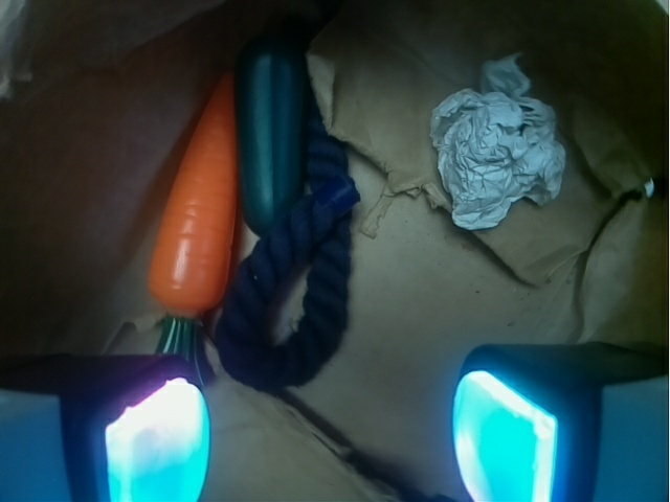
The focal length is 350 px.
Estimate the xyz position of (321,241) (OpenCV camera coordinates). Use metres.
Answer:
(0.001, -0.006, 0.151)

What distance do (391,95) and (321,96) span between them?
32 mm

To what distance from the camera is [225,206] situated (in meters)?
0.154

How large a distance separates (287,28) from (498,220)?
12.4cm

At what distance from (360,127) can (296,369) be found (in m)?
0.113

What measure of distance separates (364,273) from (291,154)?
6.6cm

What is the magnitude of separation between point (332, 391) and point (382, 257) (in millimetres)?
70

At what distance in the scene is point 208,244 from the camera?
15.0 centimetres

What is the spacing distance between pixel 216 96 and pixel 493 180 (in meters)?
0.124

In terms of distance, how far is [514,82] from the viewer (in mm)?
132

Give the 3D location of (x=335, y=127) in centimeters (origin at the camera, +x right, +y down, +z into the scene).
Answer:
(0.8, -5.8, 15.4)

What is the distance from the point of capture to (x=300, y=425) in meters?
0.168

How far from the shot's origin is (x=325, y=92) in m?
0.151

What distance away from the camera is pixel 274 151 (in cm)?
14.6

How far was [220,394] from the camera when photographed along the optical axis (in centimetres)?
16.6

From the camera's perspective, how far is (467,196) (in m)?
0.142

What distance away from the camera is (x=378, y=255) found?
0.168m

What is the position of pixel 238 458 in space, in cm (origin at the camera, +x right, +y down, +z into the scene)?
(-4.0, 10.1, 16.7)
